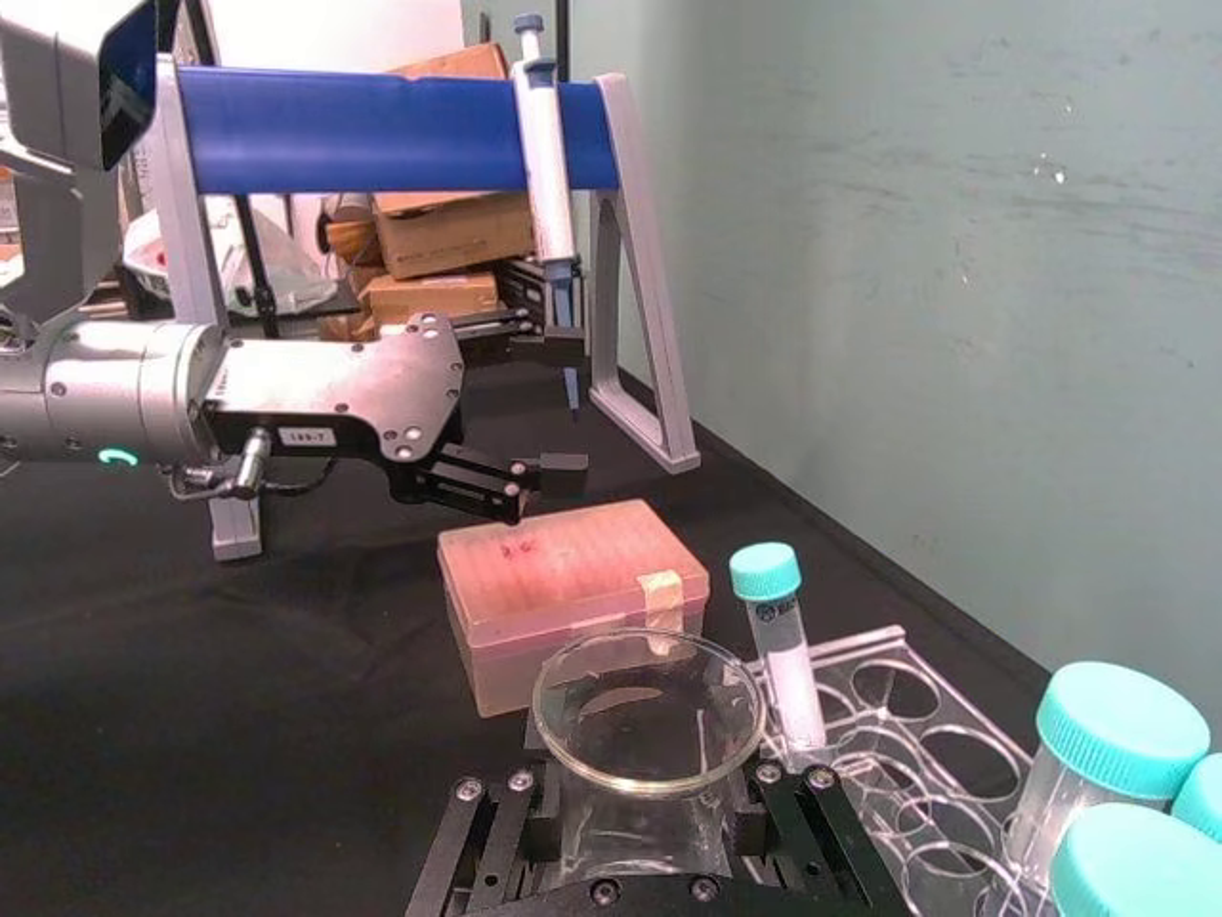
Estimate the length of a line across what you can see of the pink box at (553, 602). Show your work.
True size ≈ 11.9 cm
Opposite edges: (452, 628), (700, 566)
Apparent size = √((700 − 452)² + (628 − 566)²) = 256 px
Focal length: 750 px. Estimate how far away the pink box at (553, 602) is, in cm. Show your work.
Depth = focal length × true size ÷ apparent size = 750 × 11.9 ÷ 256 = 34.9 cm
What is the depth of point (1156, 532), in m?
0.668
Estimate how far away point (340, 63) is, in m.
2.284
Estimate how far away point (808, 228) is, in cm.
101.6
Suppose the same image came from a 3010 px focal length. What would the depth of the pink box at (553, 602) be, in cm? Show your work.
Depth = focal length × true size ÷ apparent size = 3010 × 11.9 ÷ 256 = 139.9 cm
